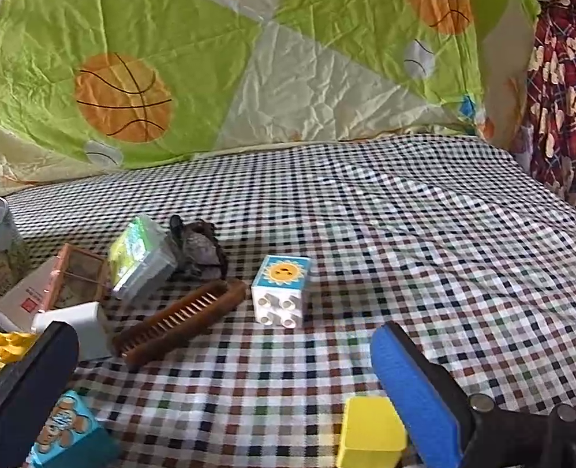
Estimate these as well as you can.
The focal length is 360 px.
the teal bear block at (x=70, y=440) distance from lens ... 11.9 centimetres.
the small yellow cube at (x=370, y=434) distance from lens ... 13.5 centimetres.
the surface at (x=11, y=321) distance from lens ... 18.9 centimetres.
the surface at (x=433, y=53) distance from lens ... 50.6 centimetres.
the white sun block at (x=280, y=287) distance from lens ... 22.1 centimetres.
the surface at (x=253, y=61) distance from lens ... 48.6 centimetres.
